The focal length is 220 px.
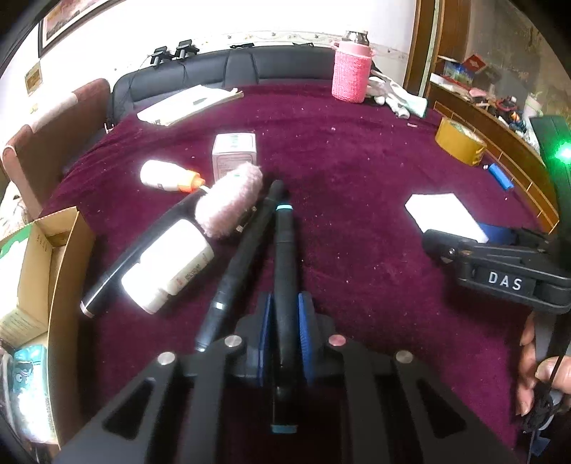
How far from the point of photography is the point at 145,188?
194 mm

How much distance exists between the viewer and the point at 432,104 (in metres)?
0.89

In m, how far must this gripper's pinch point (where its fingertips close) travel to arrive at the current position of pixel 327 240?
0.06

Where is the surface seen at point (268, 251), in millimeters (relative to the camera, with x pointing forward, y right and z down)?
(151, -11, 7)

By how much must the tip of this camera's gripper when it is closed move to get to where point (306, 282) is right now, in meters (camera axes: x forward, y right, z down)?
(0.007, 0.014, -0.008)

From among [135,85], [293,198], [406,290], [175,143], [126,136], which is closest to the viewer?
[406,290]

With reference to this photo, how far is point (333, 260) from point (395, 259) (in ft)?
0.16

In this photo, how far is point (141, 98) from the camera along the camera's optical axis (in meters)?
0.91

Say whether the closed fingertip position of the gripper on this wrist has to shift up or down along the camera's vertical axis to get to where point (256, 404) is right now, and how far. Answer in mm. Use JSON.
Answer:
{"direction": "down", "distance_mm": 51}

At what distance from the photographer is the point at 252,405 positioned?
9.0cm

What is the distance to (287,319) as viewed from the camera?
0.346 ft

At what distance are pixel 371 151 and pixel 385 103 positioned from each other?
0.31 m

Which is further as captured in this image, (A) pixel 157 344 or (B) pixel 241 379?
(A) pixel 157 344

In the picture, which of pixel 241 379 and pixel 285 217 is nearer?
pixel 241 379

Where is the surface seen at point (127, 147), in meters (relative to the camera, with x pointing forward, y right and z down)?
(0.259, -0.252, -0.149)

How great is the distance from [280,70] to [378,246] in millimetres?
1314

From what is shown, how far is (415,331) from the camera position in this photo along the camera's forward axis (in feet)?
0.38

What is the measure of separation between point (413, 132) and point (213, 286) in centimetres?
40.6

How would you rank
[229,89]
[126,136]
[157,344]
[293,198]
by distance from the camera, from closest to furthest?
1. [157,344]
2. [293,198]
3. [126,136]
4. [229,89]

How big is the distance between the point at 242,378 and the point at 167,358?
0.03 m

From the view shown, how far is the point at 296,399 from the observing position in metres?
0.08

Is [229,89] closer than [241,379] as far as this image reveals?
No

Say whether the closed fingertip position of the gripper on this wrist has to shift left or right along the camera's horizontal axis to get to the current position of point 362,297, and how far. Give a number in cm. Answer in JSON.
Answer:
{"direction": "right", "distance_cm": 5.0}

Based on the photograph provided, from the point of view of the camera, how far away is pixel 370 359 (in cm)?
6.8

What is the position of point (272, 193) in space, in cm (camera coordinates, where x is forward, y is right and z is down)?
(17.2, -1.1, -3.7)

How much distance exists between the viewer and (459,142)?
0.874 feet

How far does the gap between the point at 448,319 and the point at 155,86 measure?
1519 mm
